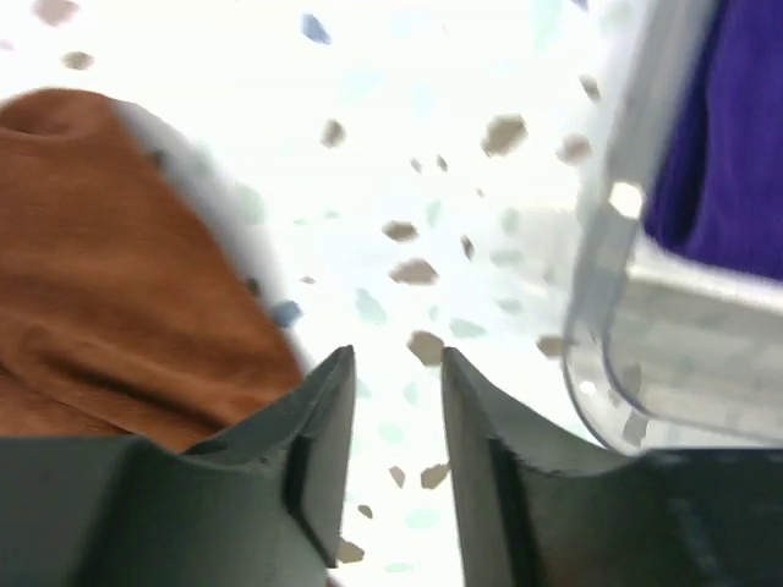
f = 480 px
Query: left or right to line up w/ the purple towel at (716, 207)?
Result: I'd say right.
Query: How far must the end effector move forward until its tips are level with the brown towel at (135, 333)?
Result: Around 4 cm to go.
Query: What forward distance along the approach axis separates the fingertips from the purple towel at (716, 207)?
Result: Looks like 6 cm.
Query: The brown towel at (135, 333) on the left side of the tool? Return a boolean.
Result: true
